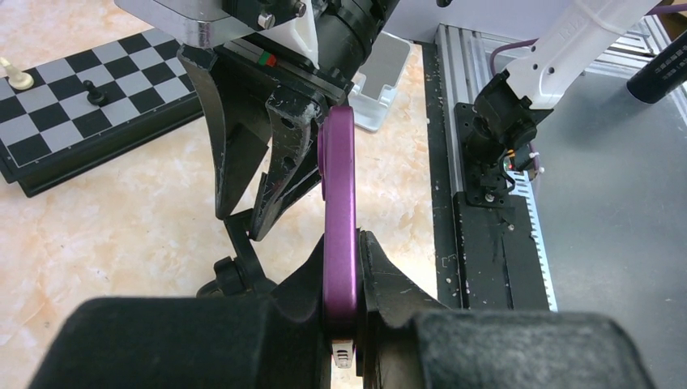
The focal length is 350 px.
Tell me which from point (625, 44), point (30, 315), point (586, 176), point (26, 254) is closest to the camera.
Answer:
point (30, 315)

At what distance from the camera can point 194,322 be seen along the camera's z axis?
1.27 inches

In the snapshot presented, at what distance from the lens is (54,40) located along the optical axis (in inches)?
21.18

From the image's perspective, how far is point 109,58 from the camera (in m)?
0.493

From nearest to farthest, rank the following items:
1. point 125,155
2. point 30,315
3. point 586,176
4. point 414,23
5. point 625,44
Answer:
point 30,315 < point 125,155 < point 586,176 < point 414,23 < point 625,44

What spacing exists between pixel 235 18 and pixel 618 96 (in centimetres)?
84.8

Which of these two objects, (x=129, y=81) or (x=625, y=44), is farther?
(x=625, y=44)

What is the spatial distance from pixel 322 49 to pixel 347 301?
0.147m

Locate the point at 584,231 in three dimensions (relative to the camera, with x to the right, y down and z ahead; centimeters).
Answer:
(36.5, 5.7, 53.8)

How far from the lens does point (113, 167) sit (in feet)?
1.507

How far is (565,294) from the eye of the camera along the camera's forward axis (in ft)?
1.580

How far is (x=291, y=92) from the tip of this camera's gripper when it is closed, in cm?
7.2

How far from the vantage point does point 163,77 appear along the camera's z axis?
494mm

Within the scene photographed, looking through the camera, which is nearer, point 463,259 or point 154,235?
point 154,235

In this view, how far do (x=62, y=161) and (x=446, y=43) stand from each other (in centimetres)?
66.3

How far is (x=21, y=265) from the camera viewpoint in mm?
388

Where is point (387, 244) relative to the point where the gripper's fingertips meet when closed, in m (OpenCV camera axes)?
(0.052, 0.048, 0.328)

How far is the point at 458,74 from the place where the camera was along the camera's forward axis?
0.659 m

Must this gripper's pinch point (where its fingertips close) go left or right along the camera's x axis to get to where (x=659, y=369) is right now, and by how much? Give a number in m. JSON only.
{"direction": "right", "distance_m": 0.027}

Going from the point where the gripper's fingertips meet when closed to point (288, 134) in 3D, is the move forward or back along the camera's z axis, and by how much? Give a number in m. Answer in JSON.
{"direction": "forward", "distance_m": 0.026}

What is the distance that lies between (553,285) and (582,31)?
326 millimetres

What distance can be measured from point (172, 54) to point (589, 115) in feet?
2.429

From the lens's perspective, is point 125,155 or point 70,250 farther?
point 125,155

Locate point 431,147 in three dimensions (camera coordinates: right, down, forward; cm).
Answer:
(13.7, -7.7, 58.2)

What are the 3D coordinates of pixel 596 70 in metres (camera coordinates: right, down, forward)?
(0.526, -0.264, 0.735)

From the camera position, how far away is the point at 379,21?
211 mm

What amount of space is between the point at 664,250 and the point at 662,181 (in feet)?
0.474
